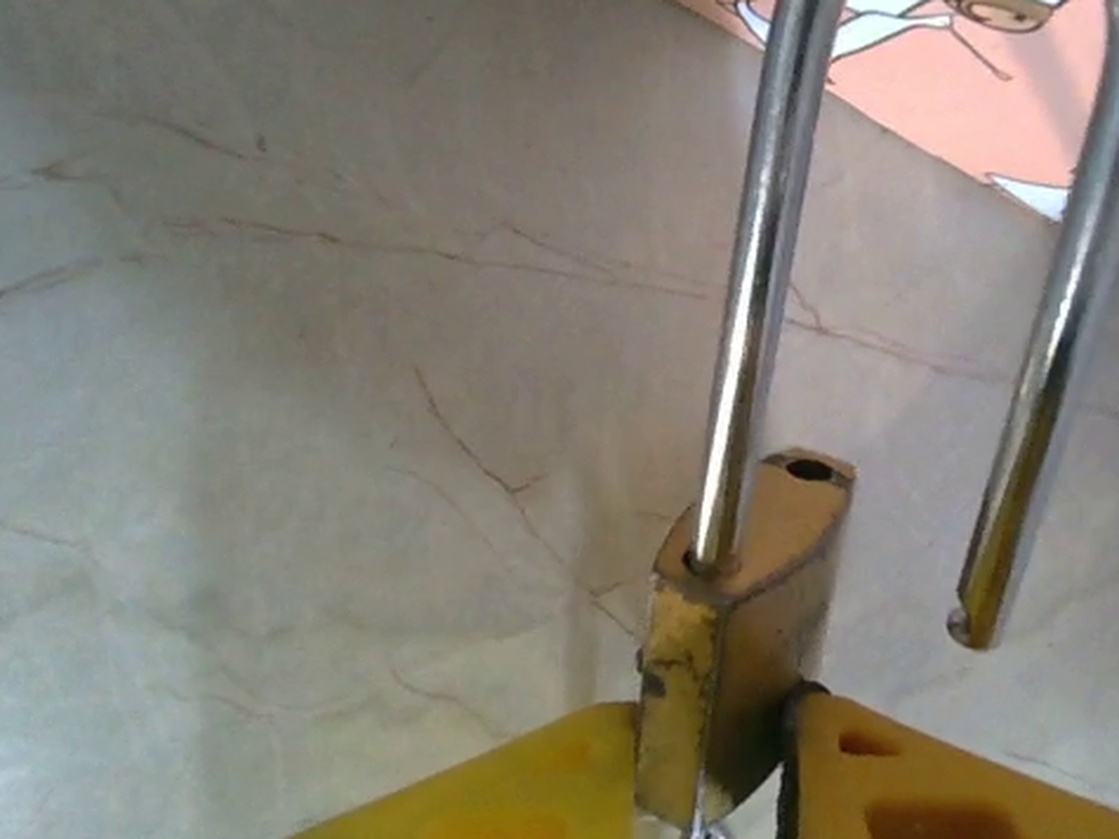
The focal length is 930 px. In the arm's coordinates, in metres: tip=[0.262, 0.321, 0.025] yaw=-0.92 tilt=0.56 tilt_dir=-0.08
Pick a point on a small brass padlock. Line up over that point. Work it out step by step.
Small brass padlock: pixel (745, 616)
Where the gripper would land: (713, 755)
Error right in the image ≈ -0.004 m
Error up in the image ≈ 0.019 m
Image right, in the arm's axes = (cos(yaw), sin(yaw)) = (cos(-0.92), sin(-0.92)) = (0.606, -0.796)
Image up, in the arm's axes = (-sin(yaw), cos(yaw)) = (0.796, 0.606)
Move = error right × image right + error up × image up = -0.004 × (0.606, -0.796) + 0.019 × (0.796, 0.606) = (0.013, 0.015) m
Target = tip + move = (0.262, 0.321) + (0.013, 0.015) = (0.275, 0.336) m
Length of the move = √(0.013² + 0.015²) = 0.01985 m
Lined up before moving (within 0.02 m)? 0.01985 < 0.02, so yes
